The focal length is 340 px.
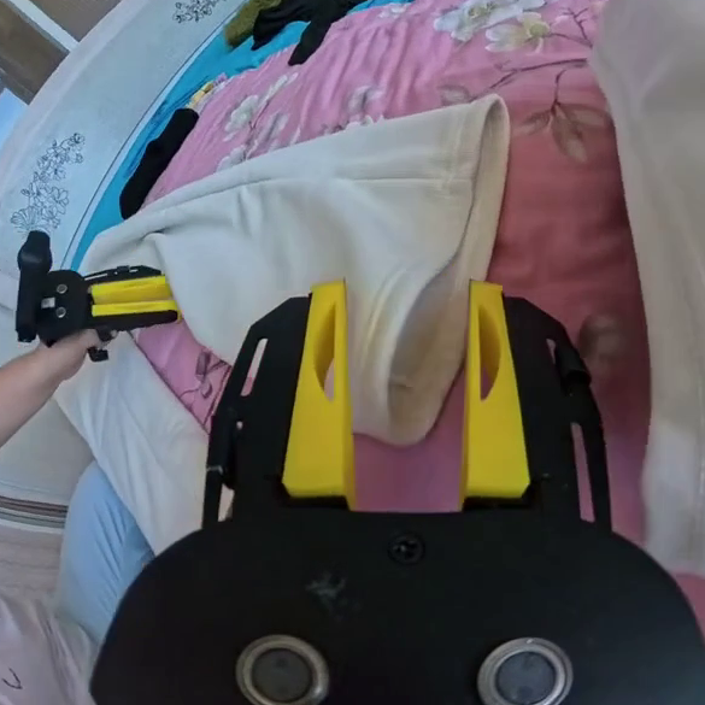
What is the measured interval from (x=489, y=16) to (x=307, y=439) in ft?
1.270

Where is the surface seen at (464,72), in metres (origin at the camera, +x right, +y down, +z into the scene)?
(0.088, -0.232, 0.208)

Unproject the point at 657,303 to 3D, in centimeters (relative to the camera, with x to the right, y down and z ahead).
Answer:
(7.5, -0.9, 6.1)

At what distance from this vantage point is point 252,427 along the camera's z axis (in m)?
0.078

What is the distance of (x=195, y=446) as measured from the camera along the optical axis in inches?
11.28

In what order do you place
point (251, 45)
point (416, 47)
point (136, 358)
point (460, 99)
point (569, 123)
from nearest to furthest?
point (569, 123) → point (460, 99) → point (416, 47) → point (136, 358) → point (251, 45)

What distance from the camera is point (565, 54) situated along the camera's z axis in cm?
15.3

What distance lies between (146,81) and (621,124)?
1.538 meters

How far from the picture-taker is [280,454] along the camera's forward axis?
0.239 ft

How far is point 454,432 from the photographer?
6.69 inches

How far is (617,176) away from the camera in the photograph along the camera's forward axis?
13.8 cm

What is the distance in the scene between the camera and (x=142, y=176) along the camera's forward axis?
24.52 inches

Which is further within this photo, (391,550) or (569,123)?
(569,123)

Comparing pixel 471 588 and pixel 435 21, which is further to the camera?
pixel 435 21

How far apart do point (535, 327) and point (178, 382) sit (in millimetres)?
347

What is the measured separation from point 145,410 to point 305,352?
13.67 inches

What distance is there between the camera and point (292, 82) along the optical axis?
384mm

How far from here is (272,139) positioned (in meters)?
0.369

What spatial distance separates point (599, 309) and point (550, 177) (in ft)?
0.295

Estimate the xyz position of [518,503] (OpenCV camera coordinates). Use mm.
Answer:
(32, 32, 60)

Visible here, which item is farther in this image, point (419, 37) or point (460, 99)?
point (419, 37)

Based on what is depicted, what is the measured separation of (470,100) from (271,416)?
26.2cm

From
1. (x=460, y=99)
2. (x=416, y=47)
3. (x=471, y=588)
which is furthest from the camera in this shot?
(x=416, y=47)
